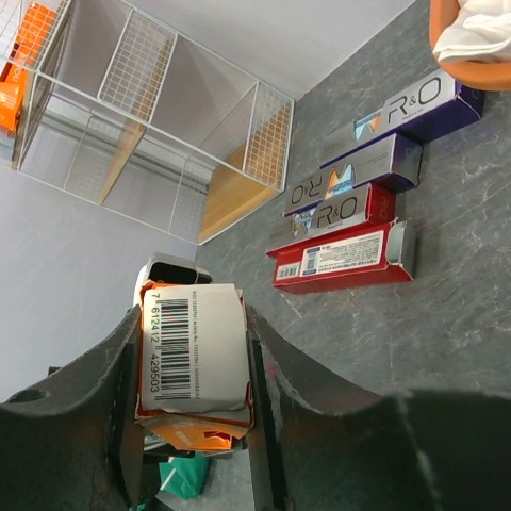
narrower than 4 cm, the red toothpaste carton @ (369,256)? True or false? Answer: false
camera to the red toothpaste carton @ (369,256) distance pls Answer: 0.415 m
